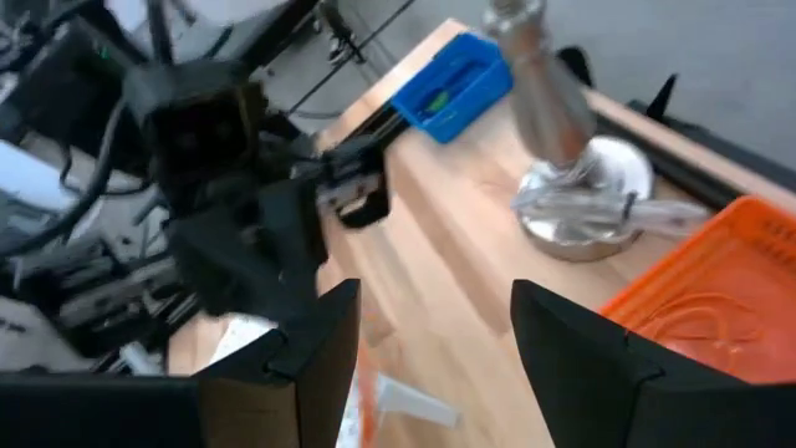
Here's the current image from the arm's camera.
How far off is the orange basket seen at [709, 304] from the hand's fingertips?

About 12.8 inches

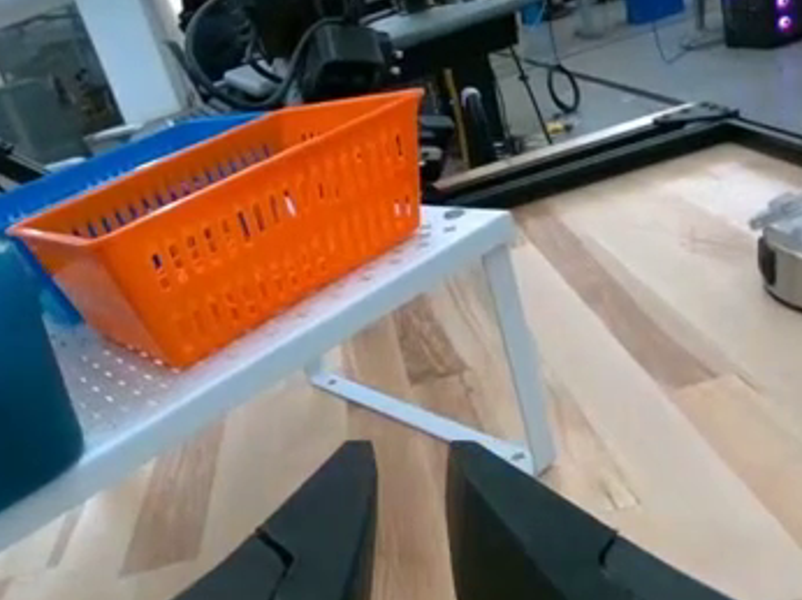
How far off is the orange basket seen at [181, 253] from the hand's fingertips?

About 6.6 inches

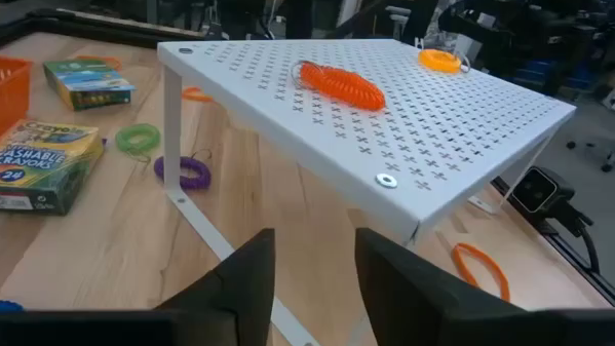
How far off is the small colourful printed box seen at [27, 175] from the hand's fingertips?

About 10.4 inches

